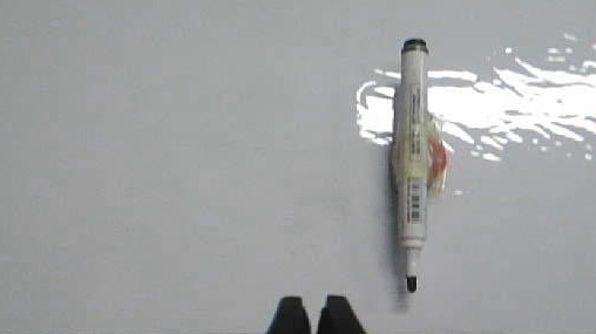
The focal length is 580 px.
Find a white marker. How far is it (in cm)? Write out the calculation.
Position in the image: (412, 115)
Edges: (408, 290), (414, 39)
Apparent span = √((414 - 408)² + (290 - 39)²) = 251 px
True span ≈ 13.9 cm
Distance from the camera = focal length × true span / apparent span = 580 × 13.9 / 251 = 32.1 cm
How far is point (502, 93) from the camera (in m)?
0.35
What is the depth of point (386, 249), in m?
0.32
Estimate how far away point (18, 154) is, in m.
0.34
